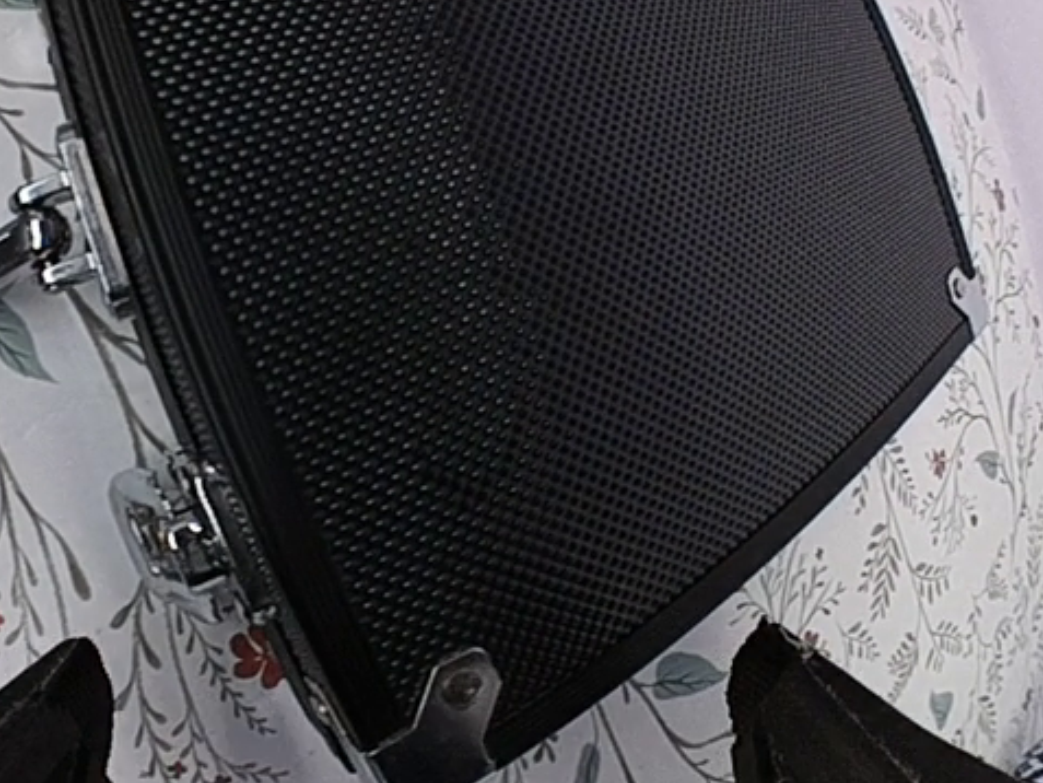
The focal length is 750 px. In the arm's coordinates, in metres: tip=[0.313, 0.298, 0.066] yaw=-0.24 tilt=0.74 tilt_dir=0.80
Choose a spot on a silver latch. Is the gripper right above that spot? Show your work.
Silver latch: pixel (169, 526)
Spot straight below the gripper: (422, 685)
Error right in the image ~ -0.031 m
Error up in the image ~ 0.021 m
Image right, in the arm's axes = (cos(yaw), sin(yaw)) = (cos(-0.24), sin(-0.24)) = (0.971, -0.238)
Image up, in the arm's axes = (-sin(yaw), cos(yaw)) = (0.238, 0.971)
Move = error right * image right + error up * image up = -0.031 * (0.971, -0.238) + 0.021 * (0.238, 0.971) = (-0.025, 0.028) m
Target = tip + move = (0.313, 0.298) + (-0.025, 0.028) = (0.288, 0.326) m
Distance to move = sqrt((-0.025)**2 + 0.028**2) = 0.038 m
Lined up (within 0.02 m)? 0.038 >= 0.02, so no
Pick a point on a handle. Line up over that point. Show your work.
Handle: pixel (31, 241)
Spot straight below the gripper: (422, 685)
Error right in the image ~ -0.054 m
Error up in the image ~ 0.066 m
Image right, in the arm's axes = (cos(yaw), sin(yaw)) = (cos(-0.24), sin(-0.24)) = (0.971, -0.238)
Image up, in the arm's axes = (-sin(yaw), cos(yaw)) = (0.238, 0.971)
Move = error right * image right + error up * image up = -0.054 * (0.971, -0.238) + 0.066 * (0.238, 0.971) = (-0.037, 0.077) m
Target = tip + move = (0.313, 0.298) + (-0.037, 0.077) = (0.276, 0.375) m
Distance to move = sqrt((-0.037)**2 + 0.077**2) = 0.085 m
Lined up to begin with (within 0.02 m)? 0.085 >= 0.02, so no
